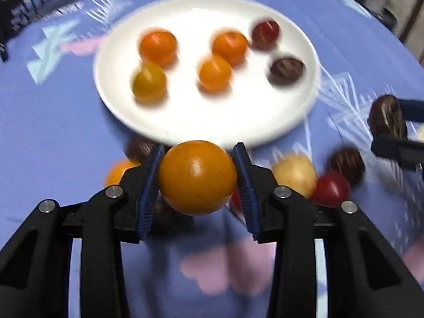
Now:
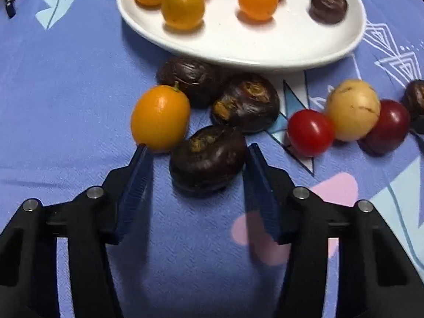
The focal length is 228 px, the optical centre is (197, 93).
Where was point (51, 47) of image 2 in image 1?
[41, 103]
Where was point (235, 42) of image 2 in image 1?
[193, 113]
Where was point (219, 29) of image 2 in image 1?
[180, 100]
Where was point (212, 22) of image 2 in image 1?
[175, 93]
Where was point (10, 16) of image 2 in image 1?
[3, 59]
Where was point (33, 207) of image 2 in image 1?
on the gripper
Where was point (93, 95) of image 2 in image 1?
[77, 155]
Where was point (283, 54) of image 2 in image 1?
[234, 124]
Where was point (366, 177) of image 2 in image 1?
hidden
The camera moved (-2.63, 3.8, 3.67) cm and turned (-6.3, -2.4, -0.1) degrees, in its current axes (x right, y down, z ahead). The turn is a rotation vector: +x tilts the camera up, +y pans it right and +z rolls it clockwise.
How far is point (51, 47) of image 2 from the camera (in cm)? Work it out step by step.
In image 1: (41, 103)
Lens distortion: too large to triangulate
Estimated depth ≈ 21.4 cm
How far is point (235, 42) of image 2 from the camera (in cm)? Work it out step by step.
In image 1: (193, 113)
Lens distortion: small
Without the rotation = (193, 113) rotated by (6.3, 2.4, 0.1) degrees = (203, 88)
Shift in y = 88 - 42 = 46 px
Pixels from centre = 88 - 93 = -5 px
Depth = (focal length · move down - pixels from centre · move ahead) / shift = (228 · 3.8 - (-5) · 3.67) / 46 = (866.4 - (-18.35)) / 46 = 884.75 / 46 = 19.2 cm
